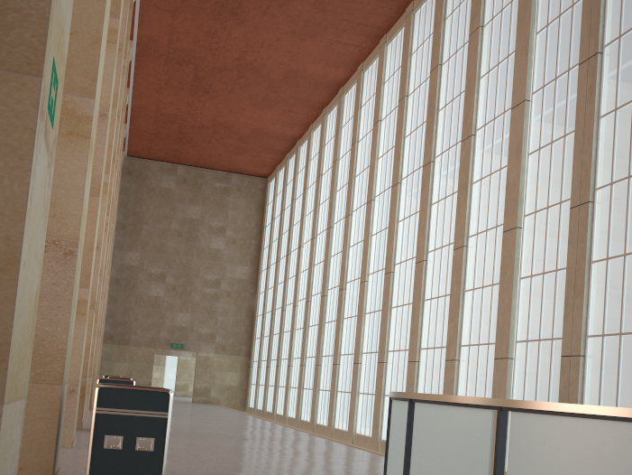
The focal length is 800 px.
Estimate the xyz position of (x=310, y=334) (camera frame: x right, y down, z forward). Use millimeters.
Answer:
(-294, 5198, 42589)

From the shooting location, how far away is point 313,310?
42573 millimetres

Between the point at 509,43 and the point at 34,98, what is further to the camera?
the point at 509,43

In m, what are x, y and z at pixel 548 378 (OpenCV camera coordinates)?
(5.60, 3.38, 18.77)

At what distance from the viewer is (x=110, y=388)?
1091 centimetres

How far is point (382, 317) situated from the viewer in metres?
30.9

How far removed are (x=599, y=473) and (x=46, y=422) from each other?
7576mm

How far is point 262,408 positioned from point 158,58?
23263 mm

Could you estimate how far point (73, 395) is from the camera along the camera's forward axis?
1741 centimetres

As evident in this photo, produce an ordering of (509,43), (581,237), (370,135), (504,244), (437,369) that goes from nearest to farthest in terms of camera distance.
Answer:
(581,237)
(504,244)
(509,43)
(437,369)
(370,135)

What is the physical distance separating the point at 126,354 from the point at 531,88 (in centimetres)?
4199

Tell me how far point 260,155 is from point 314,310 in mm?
16895

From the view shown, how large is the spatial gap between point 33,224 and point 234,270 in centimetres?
5469

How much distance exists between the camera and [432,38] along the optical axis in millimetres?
30318

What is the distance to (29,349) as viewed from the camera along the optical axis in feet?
20.0

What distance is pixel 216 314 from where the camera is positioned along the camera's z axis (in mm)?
59149

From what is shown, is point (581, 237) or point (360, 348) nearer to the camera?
point (581, 237)

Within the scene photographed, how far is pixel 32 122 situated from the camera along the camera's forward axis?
205 inches

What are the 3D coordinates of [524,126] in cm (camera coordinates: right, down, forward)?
(563, -297, 2174)

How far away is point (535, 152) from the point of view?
2114 cm

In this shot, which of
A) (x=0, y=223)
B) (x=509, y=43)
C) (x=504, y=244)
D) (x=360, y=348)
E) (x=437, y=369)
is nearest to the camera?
(x=0, y=223)

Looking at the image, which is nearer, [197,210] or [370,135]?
[370,135]

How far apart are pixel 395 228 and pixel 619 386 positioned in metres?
15.7
